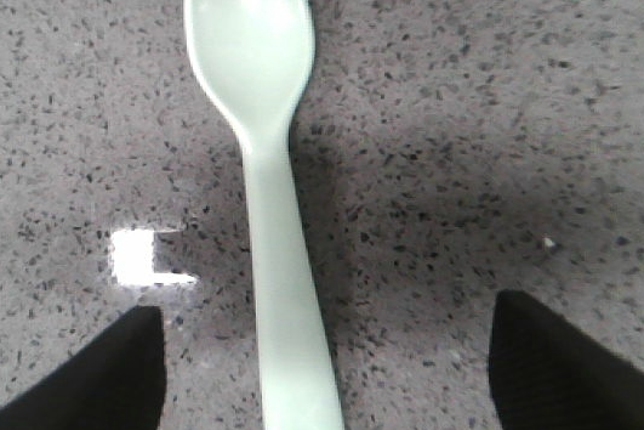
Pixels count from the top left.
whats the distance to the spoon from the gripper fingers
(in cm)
8.2 centimeters
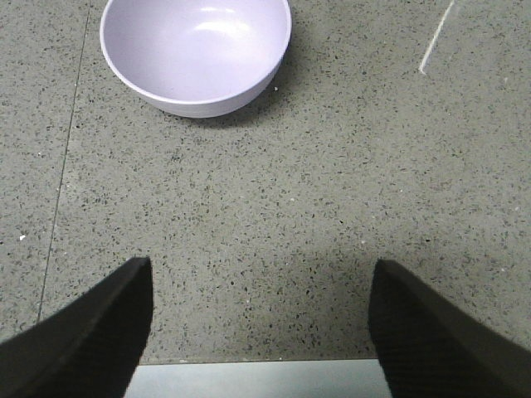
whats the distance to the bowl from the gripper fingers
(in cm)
26.2 centimeters
